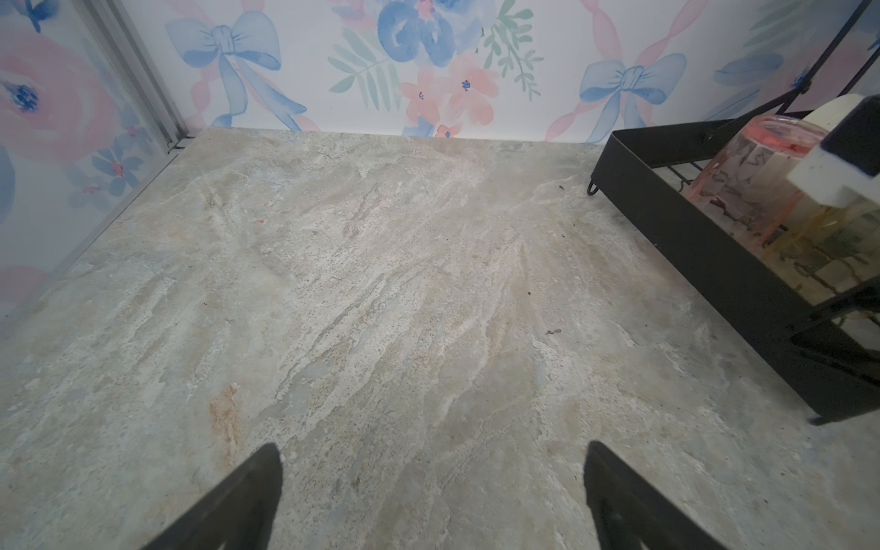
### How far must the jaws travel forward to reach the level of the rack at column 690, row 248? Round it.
19 centimetres

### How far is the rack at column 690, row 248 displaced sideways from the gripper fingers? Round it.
right 23 centimetres

